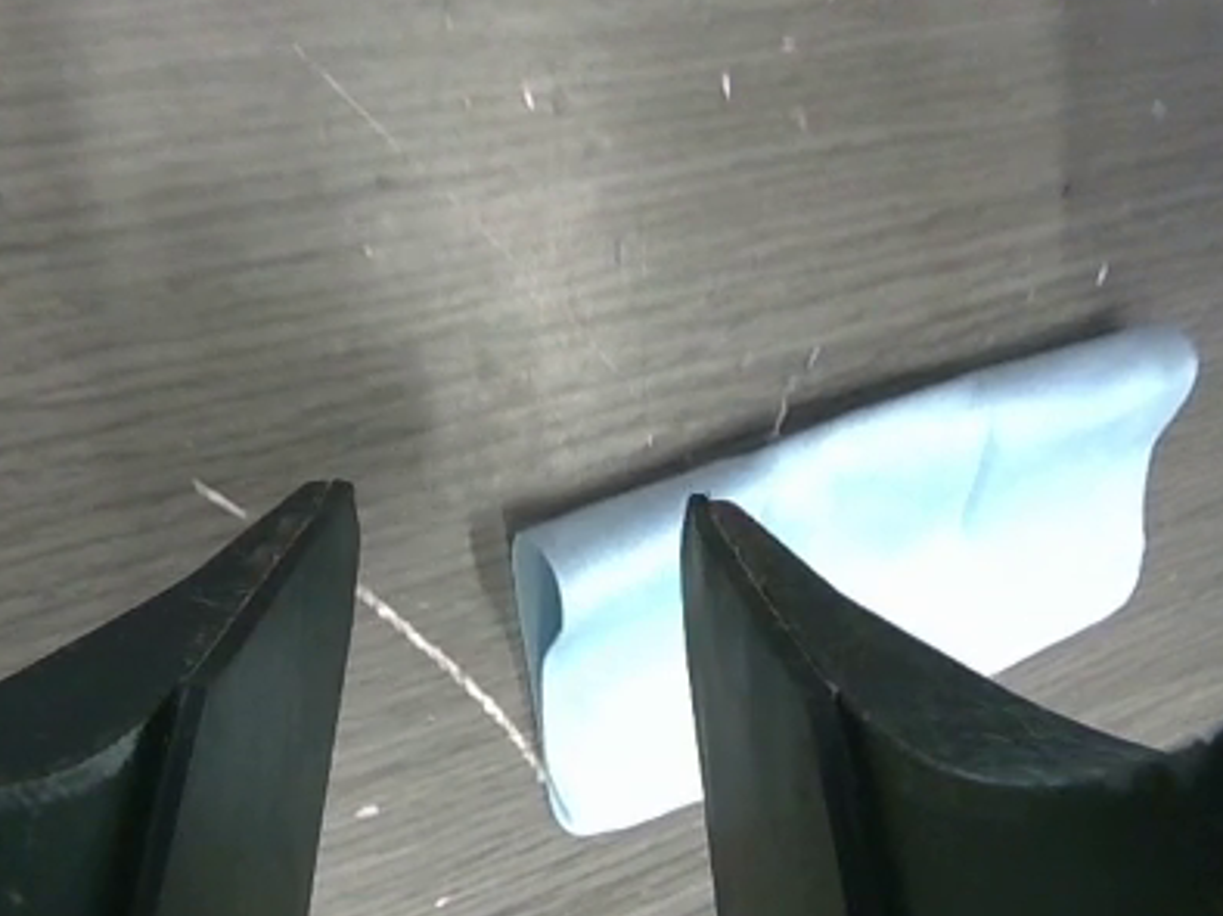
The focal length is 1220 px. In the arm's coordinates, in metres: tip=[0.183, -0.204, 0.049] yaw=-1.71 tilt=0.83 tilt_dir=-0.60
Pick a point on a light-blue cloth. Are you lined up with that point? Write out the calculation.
Light-blue cloth: at (970, 510)
Spot straight below the gripper: (409, 454)
Error right in the image ≈ 0.108 m
Error up in the image ≈ -0.019 m
Image right, in the arm's axes = (cos(yaw), sin(yaw)) = (cos(-1.71), sin(-1.71)) = (-0.139, -0.990)
Image up, in the arm's axes = (-sin(yaw), cos(yaw)) = (0.990, -0.139)
Move = error right × image right + error up × image up = 0.108 × (-0.139, -0.990) + (-0.019) × (0.990, -0.139) = (-0.034, -0.104) m
Target = tip + move = (0.183, -0.204) + (-0.034, -0.104) = (0.149, -0.308) m
Length of the move = √((-0.034)² + (-0.104)²) = 0.109 m
Lined up (within 0.02 m)? 0.109 ≥ 0.02, so no
